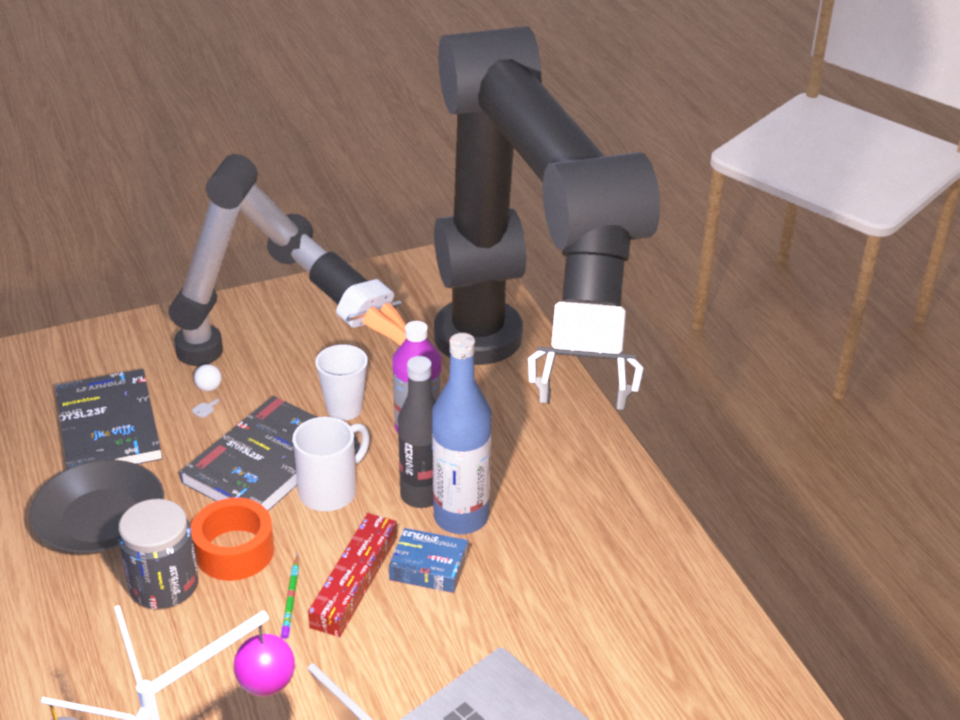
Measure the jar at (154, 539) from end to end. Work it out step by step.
Real size ≈ 13.8 cm
Edge pixels: (148, 500), (166, 607)
Size in pixels = √((166 - 148)² + (607 - 500)²) = 109 px
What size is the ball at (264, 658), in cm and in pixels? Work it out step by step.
Real size ≈ 6.4 cm
Edge pixels: (264, 634), (264, 695)
Size in pixels = 695 - 634 = 61 px
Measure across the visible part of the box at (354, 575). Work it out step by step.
Real size ≈ 5.0 cm
Edge pixels: (336, 565), (370, 584)
Size in pixels = √((370 - 336)² + (584 - 565)²) = 39 px
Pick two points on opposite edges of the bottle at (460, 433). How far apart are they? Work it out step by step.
Real size ≈ 7.3 cm
Edge pixels: (433, 433), (490, 433)
Size in pixels = 490 - 433 = 57 px
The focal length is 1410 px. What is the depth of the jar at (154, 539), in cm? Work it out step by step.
Distance from the camera = focal length · real size / size in pixels = 1410 · 13.8 / 109 = 178.5 cm
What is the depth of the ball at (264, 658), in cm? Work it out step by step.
Distance from the camera = focal length · real size / size in pixels = 1410 · 6.4 / 61 = 147.9 cm
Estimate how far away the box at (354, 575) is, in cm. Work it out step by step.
Distance from the camera = focal length · real size / size in pixels = 1410 · 5.0 / 39 = 180.8 cm
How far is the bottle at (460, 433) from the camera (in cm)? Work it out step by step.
Distance from the camera = focal length · real size / size in pixels = 1410 · 7.3 / 57 = 180.6 cm
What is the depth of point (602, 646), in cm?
174.8
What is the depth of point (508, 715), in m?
1.650
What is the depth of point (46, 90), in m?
4.202
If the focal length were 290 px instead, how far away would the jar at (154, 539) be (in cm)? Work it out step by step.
Distance from the camera = focal length · real size / size in pixels = 290 · 13.8 / 109 = 36.7 cm
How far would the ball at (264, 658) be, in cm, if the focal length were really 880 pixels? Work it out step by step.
Distance from the camera = focal length · real size / size in pixels = 880 · 6.4 / 61 = 92.3 cm
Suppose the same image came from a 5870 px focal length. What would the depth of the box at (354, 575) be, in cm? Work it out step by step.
Distance from the camera = focal length · real size / size in pixels = 5870 · 5.0 / 39 = 752.6 cm
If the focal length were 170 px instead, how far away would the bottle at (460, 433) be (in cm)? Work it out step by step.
Distance from the camera = focal length · real size / size in pixels = 170 · 7.3 / 57 = 21.8 cm
